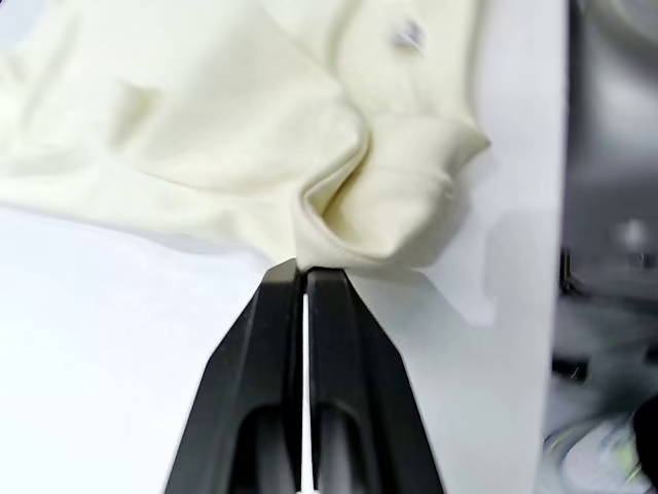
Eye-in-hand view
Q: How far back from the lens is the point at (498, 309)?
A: 11.0 centimeters.
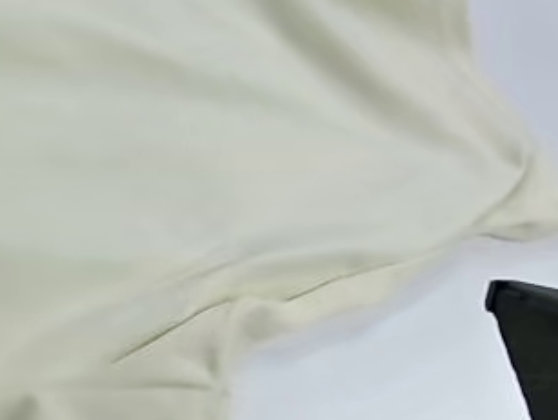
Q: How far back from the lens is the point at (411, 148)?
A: 26.3 centimeters.
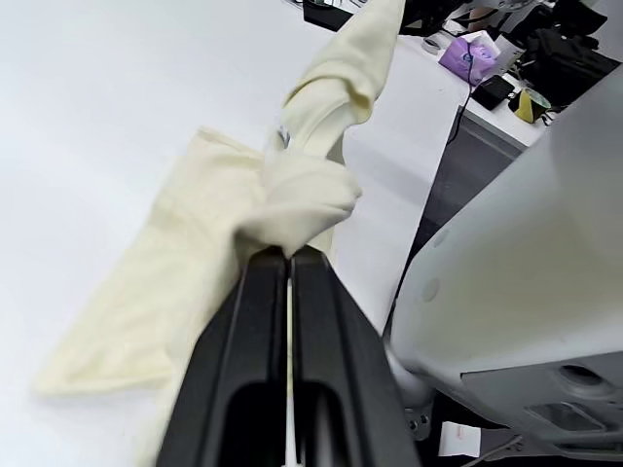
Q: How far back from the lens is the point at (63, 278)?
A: 24.1 centimeters.
